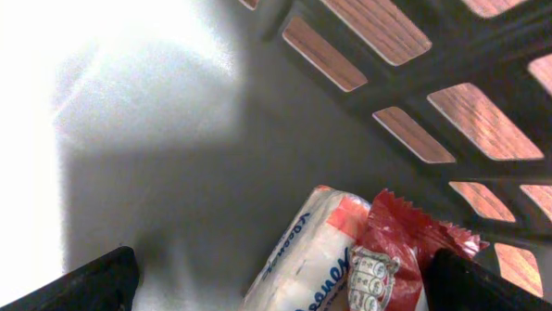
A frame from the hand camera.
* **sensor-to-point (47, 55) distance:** 9 centimetres.
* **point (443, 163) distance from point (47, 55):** 12 centimetres.
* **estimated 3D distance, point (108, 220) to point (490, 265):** 13 centimetres.
